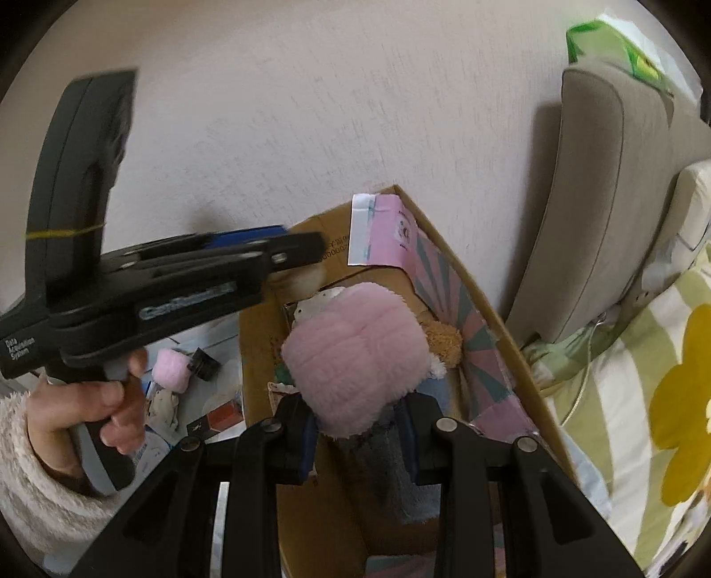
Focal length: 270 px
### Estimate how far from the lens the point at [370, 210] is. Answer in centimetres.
About 25.8 centimetres

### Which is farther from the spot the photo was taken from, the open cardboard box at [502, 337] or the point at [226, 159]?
The point at [226, 159]

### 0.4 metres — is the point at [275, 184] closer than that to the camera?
Yes

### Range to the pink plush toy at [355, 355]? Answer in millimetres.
About 92 millimetres

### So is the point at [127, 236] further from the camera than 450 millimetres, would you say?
No

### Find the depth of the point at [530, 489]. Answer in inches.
About 1.7 inches

